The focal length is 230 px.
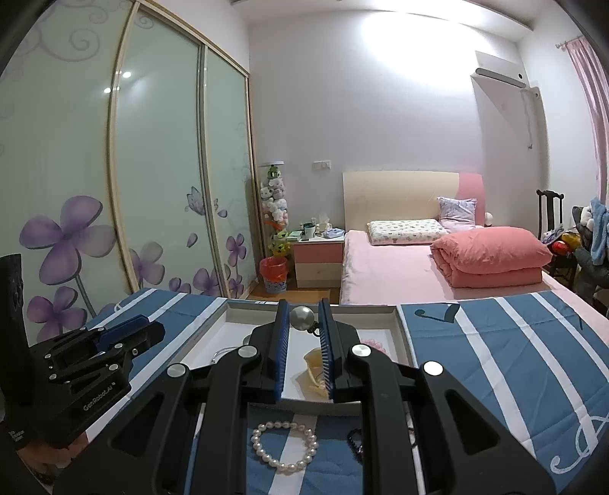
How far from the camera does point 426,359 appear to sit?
28.1cm

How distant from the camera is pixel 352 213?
2143 mm

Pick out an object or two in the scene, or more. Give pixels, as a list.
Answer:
- glass wardrobe doors [159, 153]

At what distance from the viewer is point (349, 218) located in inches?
84.97

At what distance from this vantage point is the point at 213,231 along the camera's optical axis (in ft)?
5.203

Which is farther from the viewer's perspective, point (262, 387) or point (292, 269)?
point (292, 269)

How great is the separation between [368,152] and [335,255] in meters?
1.018

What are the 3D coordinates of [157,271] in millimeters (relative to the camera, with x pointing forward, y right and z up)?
(1068, -779, -130)

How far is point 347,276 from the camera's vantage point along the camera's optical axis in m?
1.329

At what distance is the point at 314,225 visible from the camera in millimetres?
2183

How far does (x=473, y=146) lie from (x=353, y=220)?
4.978 ft

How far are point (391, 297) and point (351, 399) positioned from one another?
107.2 centimetres

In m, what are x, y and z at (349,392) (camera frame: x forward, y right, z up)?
(0.062, 0.014, -0.045)

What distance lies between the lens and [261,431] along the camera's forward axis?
7.79 inches

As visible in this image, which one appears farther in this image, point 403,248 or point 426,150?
point 426,150

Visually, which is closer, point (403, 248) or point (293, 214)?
point (403, 248)

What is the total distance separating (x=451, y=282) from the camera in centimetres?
104.2

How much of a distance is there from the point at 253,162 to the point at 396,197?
1435 millimetres
